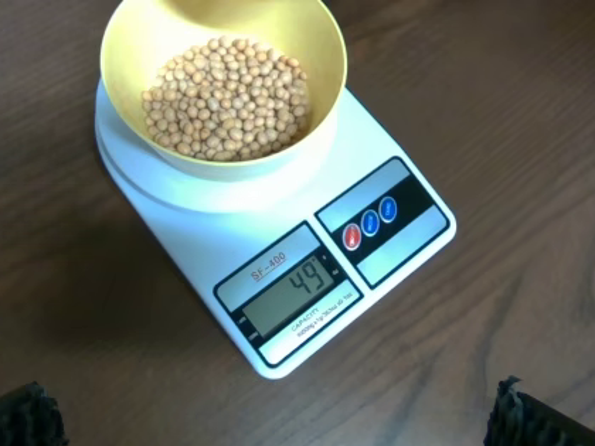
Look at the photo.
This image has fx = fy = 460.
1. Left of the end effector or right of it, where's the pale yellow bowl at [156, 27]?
Hmm, left.
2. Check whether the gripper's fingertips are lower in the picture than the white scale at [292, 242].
Yes.
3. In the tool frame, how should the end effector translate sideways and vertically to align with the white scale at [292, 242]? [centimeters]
Go 0.8 cm right and 3.7 cm down.
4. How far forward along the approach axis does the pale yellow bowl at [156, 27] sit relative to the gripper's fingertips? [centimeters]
Around 20.3 cm forward.
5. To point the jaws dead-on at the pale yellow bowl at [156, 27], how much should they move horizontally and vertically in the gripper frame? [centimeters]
Shift 6.5 cm left and 7.4 cm up.
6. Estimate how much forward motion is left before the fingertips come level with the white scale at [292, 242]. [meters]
Approximately 0.168 m.
